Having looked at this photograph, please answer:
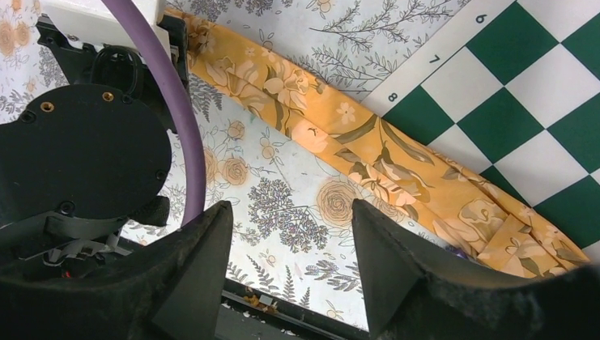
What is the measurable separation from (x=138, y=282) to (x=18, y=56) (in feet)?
1.808

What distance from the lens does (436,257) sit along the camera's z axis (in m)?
0.086

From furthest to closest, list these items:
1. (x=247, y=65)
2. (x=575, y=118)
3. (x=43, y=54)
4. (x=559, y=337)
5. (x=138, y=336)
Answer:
(x=43, y=54), (x=247, y=65), (x=575, y=118), (x=138, y=336), (x=559, y=337)

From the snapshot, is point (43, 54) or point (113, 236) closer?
point (113, 236)

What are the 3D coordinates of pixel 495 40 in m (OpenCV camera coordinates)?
(0.127, -0.084, 0.226)

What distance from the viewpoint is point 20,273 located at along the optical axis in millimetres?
152

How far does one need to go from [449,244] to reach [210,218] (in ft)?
0.654

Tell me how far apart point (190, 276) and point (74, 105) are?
8.8 cm

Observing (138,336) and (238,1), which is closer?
(138,336)

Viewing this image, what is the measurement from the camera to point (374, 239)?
0.379ft

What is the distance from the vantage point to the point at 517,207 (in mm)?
222

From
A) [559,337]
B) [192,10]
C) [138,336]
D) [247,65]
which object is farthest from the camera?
[192,10]

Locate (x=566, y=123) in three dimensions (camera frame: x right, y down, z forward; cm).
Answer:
(16.5, -2.9, 21.8)

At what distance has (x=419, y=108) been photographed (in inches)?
9.96

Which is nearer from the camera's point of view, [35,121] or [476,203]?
[35,121]

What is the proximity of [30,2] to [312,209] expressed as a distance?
44.3 centimetres

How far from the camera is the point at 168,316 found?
0.079 meters

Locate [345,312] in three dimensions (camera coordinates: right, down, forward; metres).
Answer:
(0.039, 0.125, 0.308)

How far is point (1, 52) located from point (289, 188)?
1.554 feet

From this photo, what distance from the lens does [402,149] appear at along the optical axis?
0.254 metres

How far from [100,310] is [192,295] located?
46 millimetres

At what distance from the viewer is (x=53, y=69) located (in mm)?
429

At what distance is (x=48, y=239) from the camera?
0.501ft
